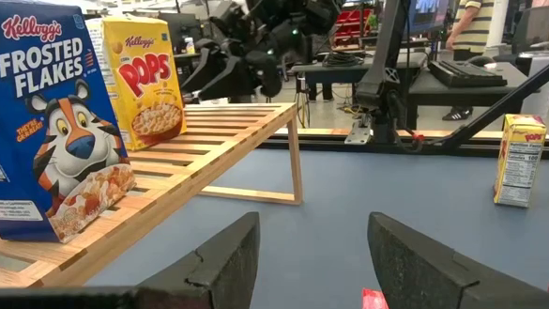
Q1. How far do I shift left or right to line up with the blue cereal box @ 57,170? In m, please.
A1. left by 0.133

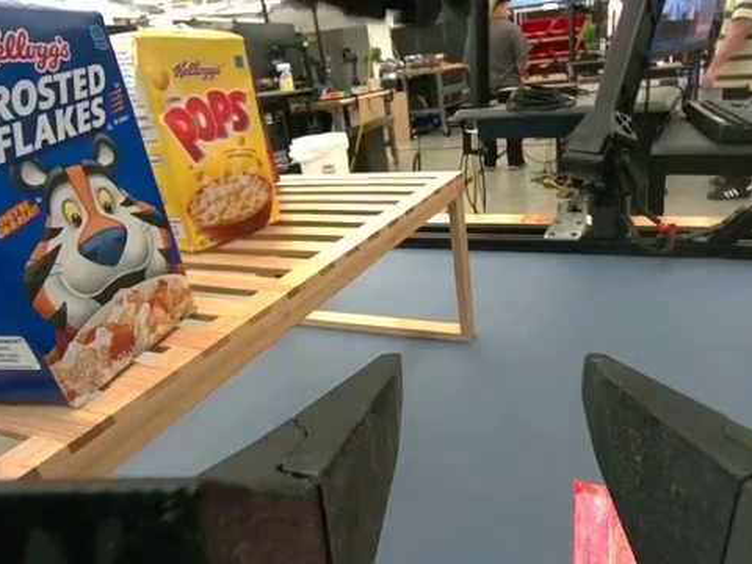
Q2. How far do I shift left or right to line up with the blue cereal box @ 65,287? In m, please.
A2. left by 0.133

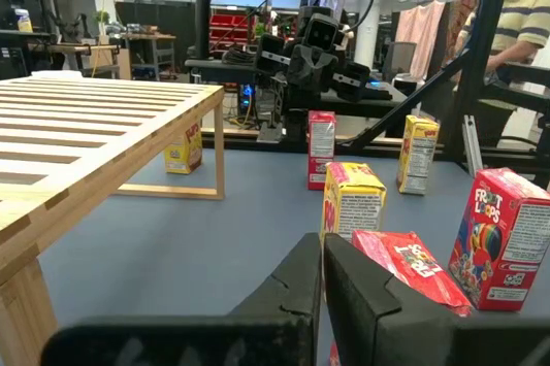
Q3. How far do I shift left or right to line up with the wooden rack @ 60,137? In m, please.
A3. left by 0.155

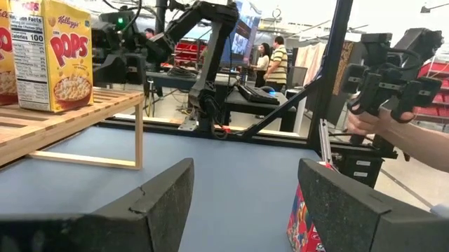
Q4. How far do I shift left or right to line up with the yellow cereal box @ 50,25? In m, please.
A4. left by 0.193

